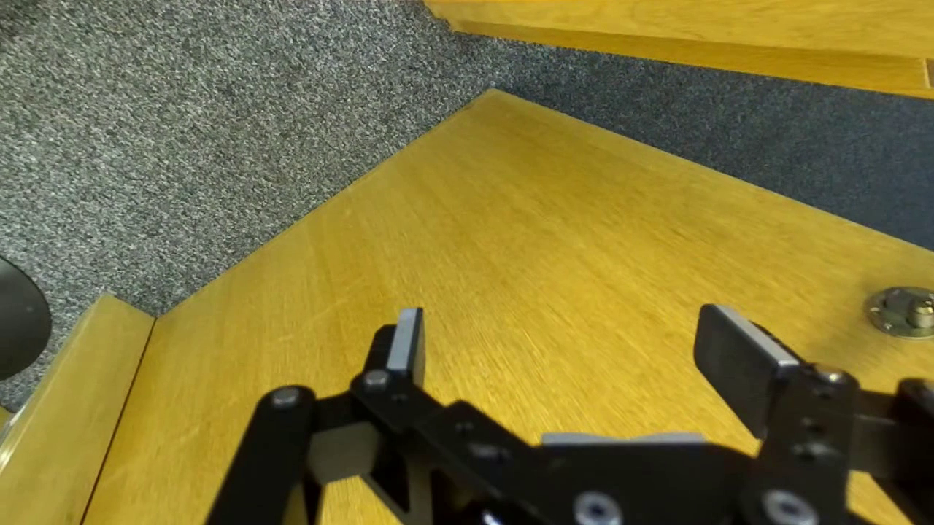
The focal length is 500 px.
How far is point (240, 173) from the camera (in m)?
1.043
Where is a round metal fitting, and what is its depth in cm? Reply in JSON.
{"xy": [904, 313], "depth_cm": 35.7}
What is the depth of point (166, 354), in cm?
95.9
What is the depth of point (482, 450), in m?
0.086
